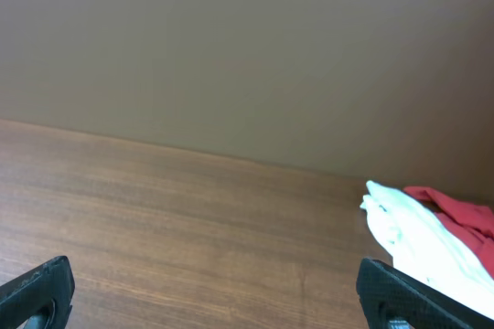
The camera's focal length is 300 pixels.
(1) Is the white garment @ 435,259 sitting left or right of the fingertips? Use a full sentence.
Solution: To reach the white garment @ 435,259, the hand has to go right.
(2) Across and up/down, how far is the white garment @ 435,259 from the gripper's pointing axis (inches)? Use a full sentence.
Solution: In the gripper's own frame, pointing the fingers straight at the white garment @ 435,259 calls for a shift of 10.5 in right and 7.5 in down.
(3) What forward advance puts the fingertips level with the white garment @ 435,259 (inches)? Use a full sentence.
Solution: For the fingertips to be even with the white garment @ 435,259, the arm must advance 8.5 in.
